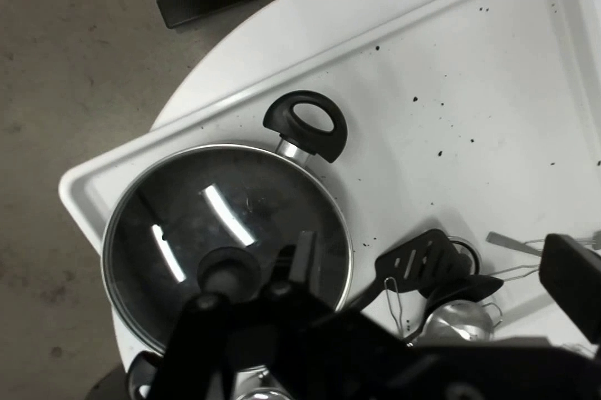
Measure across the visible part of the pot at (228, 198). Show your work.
Real size ≈ 25.3 cm
Edge pixels: (102, 254), (332, 196)
Size in the image = sqrt((332 - 102)^2 + (254 - 196)^2) = 237 px
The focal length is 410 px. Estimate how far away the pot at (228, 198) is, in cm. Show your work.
Distance = focal length * real size / size in the image = 410 * 25.3 / 237 = 43.8 cm
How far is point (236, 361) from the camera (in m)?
0.109
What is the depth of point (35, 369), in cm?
135.6
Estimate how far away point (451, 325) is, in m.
0.462
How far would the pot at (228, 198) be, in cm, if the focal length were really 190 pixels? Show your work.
Distance = focal length * real size / size in the image = 190 * 25.3 / 237 = 20.3 cm
